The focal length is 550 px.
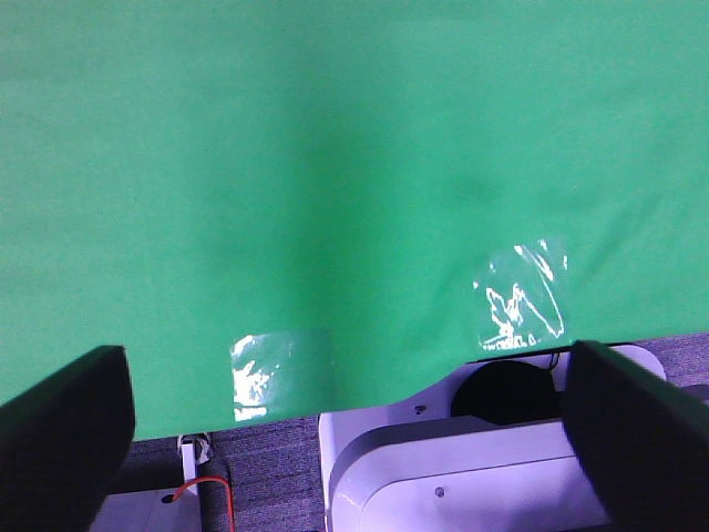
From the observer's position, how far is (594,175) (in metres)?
0.344

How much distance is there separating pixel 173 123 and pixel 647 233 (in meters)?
0.298

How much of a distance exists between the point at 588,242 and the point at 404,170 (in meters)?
0.128

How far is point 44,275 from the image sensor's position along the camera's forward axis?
31.2 cm

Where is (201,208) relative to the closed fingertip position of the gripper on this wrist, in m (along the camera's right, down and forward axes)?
(-0.087, -0.050, 0.192)

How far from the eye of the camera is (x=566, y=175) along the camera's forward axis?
0.343 meters

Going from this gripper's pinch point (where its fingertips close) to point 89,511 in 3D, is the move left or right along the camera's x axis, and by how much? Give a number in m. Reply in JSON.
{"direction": "left", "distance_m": 0.049}

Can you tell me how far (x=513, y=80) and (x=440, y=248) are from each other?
0.360 ft

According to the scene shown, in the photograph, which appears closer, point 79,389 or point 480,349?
point 79,389

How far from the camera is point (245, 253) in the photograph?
32.1cm

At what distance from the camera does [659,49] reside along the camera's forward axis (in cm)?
33.8

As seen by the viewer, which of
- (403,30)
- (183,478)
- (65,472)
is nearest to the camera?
(65,472)

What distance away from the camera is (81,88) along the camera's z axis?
29.8cm

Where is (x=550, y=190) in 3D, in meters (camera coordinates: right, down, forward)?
(0.123, -0.032, 0.343)

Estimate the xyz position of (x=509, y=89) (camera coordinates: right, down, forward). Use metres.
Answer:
(0.094, -0.092, 0.330)

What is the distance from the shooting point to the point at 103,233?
311 mm

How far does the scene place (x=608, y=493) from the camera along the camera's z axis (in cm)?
10.5

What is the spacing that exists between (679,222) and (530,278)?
0.102 m

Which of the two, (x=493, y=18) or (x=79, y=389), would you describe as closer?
(x=79, y=389)

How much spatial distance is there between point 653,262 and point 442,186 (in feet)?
0.485

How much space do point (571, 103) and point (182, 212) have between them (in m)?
0.241

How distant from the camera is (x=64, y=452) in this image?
0.094 meters

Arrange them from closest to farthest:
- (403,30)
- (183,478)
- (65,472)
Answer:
(65,472) < (403,30) < (183,478)

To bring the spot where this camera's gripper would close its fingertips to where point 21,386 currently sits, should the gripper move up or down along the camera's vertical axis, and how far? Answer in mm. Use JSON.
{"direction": "down", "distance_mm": 53}

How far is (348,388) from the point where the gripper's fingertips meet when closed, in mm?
231

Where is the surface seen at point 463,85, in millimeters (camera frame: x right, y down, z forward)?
(66, -92, 326)
